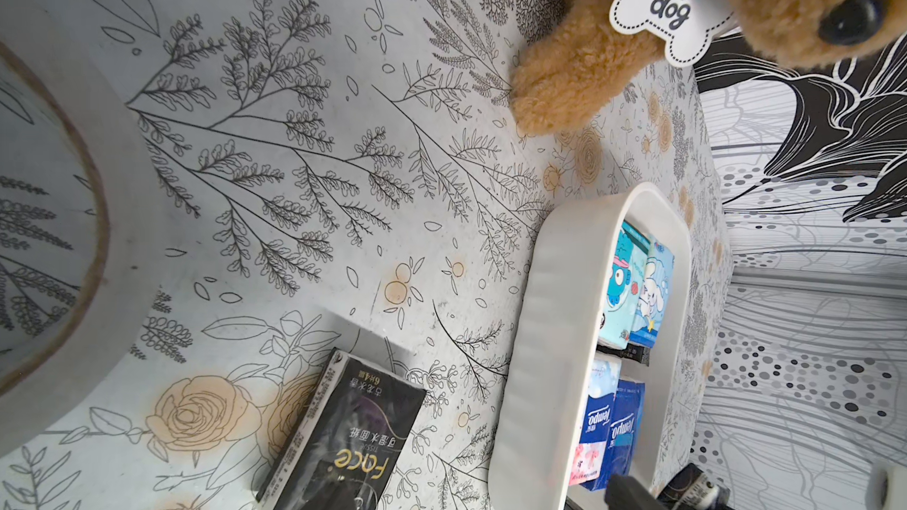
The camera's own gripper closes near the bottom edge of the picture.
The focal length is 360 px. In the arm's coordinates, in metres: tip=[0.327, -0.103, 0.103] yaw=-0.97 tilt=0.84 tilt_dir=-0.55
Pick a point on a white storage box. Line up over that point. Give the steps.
White storage box: pixel (573, 249)
Going straight down, the gripper lands at: (349, 405)
Offset right in the picture: about 0.141 m
Offset up in the picture: about 0.054 m
Picture right, in the arm's axes = (cos(yaw), sin(yaw)) = (cos(-0.97), sin(-0.97)) = (0.565, -0.825)
Picture up, in the arm's axes = (-sin(yaw), cos(yaw)) = (0.825, 0.565)
Move = offset right * picture right + offset up * picture up = 0.141 * (0.565, -0.825) + 0.054 * (0.825, 0.565) = (0.124, -0.086) m
Target = tip + move = (0.327, -0.103) + (0.124, -0.086) = (0.451, -0.189) m
Distance to move = sqrt(0.124^2 + (-0.086)^2) = 0.151 m
Lined up to begin with (within 0.02 m)? 0.151 >= 0.02, so no
